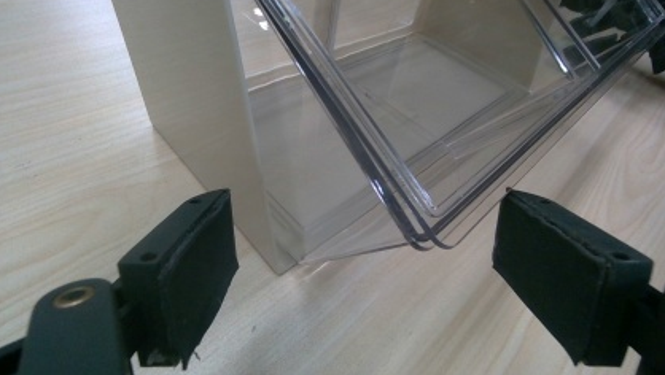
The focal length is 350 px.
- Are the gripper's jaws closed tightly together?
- No, the two jaws are spread apart.
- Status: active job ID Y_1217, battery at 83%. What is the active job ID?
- The active job ID is Y_1217.
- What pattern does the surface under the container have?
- It has a pale wood-grain pattern.
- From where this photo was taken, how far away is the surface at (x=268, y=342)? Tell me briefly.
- About 13.6 cm.
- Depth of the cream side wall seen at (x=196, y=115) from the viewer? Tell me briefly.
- It's about 13.9 cm away.
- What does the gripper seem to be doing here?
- It seems to be approaching the edge of a clear plastic container, perhaps to grip it.
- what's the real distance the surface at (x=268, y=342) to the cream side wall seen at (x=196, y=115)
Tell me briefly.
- Just about 9.5 cm.
